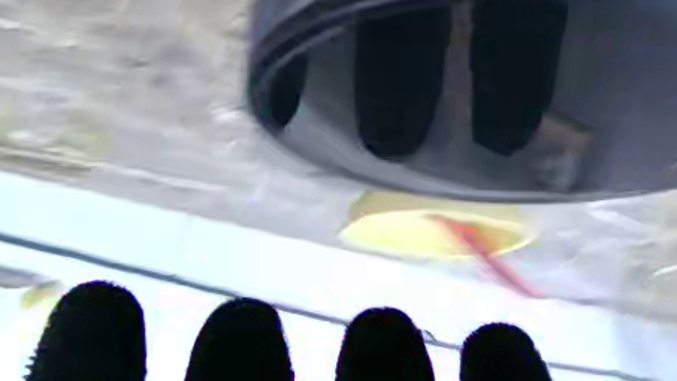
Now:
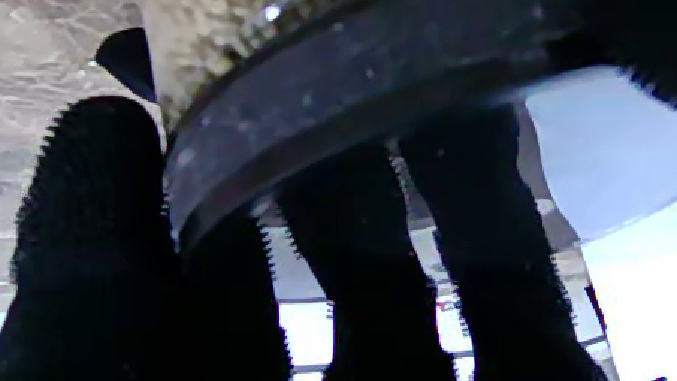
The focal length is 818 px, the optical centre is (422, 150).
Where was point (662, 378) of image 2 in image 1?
out of view
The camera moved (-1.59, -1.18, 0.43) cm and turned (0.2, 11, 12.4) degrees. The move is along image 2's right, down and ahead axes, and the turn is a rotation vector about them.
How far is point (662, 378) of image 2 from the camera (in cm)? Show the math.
Match in image 1: out of view, so can't triangulate
Estimated depth ~ 112.4 cm
